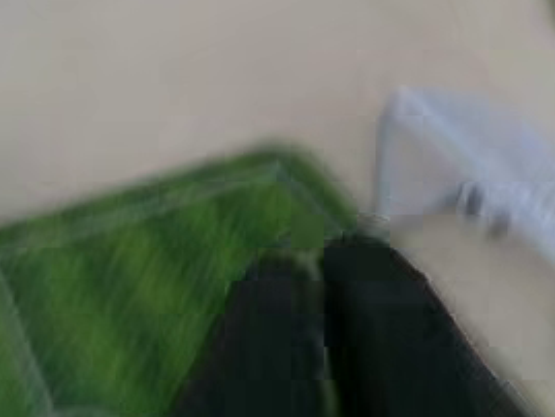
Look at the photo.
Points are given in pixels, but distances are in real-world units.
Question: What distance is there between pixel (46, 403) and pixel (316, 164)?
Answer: 0.132 metres

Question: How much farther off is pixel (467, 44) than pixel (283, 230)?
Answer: 0.101 metres

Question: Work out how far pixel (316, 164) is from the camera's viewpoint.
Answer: 0.306 metres

